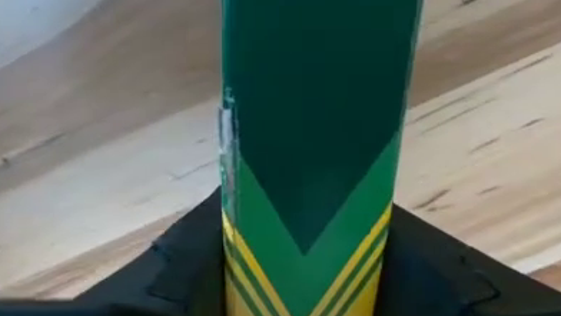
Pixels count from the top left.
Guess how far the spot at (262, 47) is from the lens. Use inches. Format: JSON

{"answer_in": 2.5}

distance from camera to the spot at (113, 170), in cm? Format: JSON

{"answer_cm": 15.4}

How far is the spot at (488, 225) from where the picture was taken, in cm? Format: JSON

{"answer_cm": 18.1}

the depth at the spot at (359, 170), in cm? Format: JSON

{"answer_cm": 7.4}

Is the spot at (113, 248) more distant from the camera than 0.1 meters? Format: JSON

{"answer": true}

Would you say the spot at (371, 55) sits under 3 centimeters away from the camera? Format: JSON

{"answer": false}

